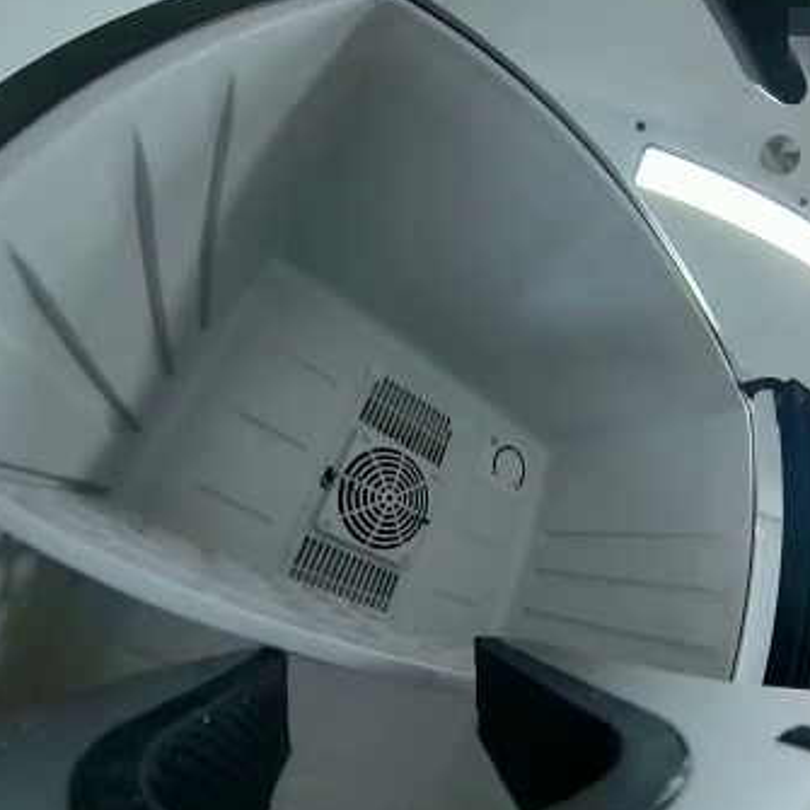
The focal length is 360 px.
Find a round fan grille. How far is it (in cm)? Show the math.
Position in the image: (383, 492)
Endpoints: (383, 448), (383, 550)
Apparent span = 550 - 448 = 102 px
Real span ≈ 7.9 cm
Depth = focal length · real span / apparent span = 360 · 7.9 / 102 = 27.9 cm
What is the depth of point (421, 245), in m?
0.218
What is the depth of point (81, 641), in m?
0.172
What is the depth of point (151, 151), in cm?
6.6
